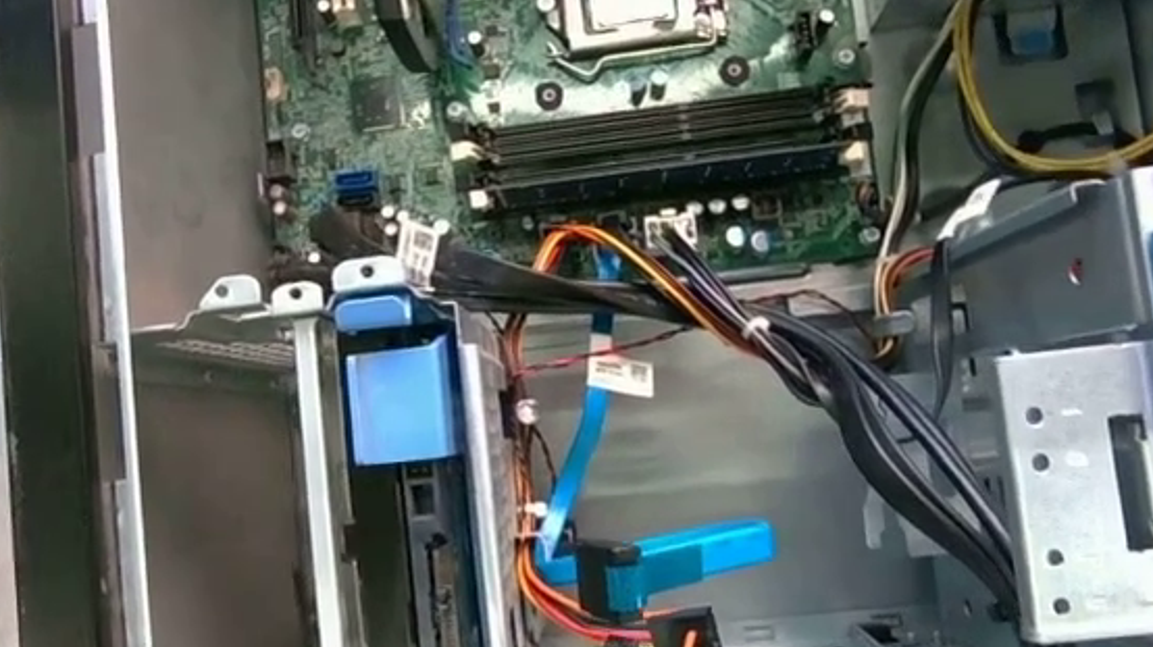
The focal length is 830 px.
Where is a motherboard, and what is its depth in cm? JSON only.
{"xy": [515, 48], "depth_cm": 33.8}
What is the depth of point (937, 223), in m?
0.32
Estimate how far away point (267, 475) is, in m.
0.32
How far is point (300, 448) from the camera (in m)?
0.35
